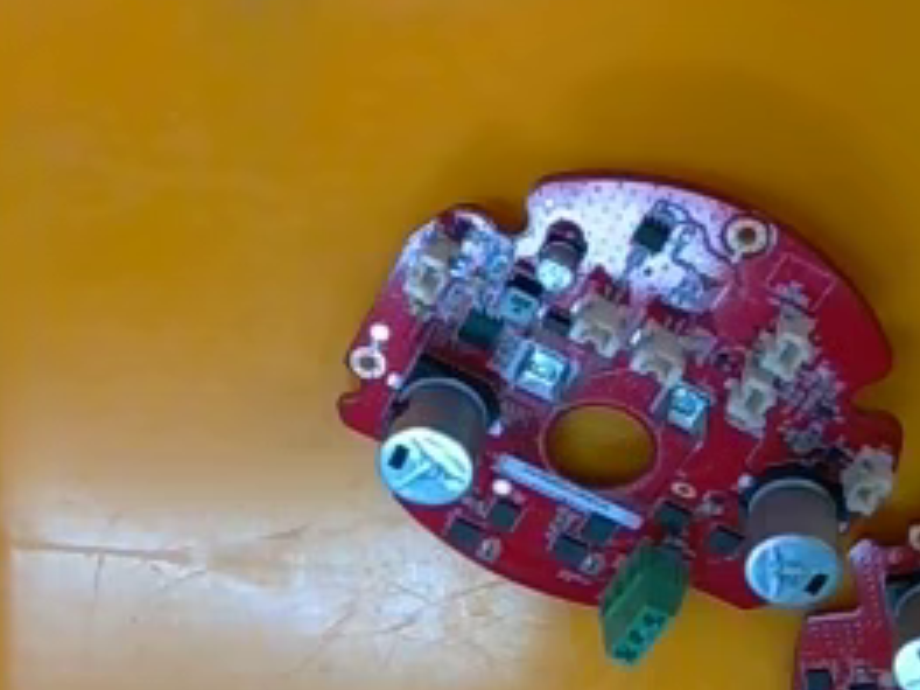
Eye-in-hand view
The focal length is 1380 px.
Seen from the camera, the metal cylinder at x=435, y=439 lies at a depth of 221 millimeters.
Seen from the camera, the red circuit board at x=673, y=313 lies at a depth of 224 millimeters.
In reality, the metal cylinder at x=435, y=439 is 15 millimeters wide.
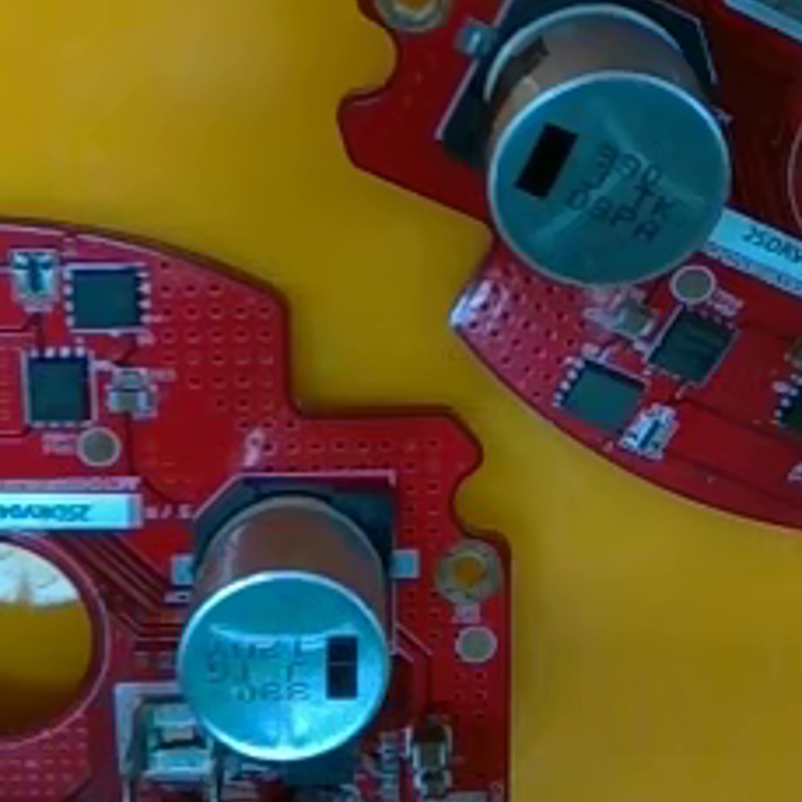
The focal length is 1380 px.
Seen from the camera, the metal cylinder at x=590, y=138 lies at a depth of 90 millimeters.
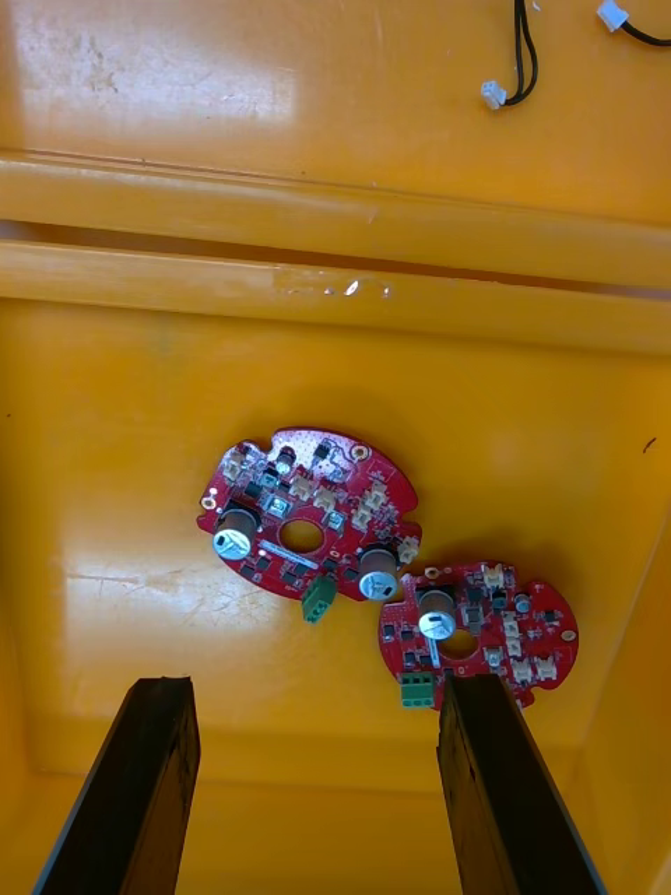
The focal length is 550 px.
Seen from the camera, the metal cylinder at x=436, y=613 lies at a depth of 235 millimeters.
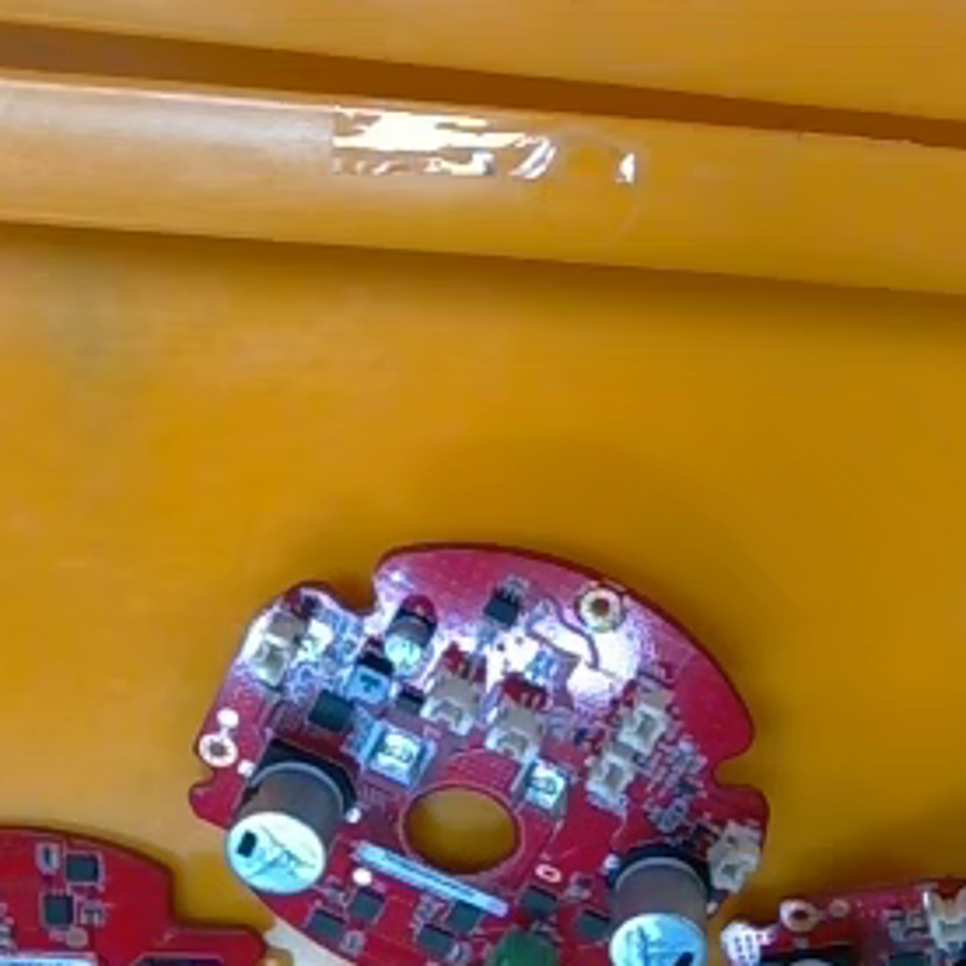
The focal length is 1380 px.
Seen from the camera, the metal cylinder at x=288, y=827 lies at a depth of 214 millimeters.
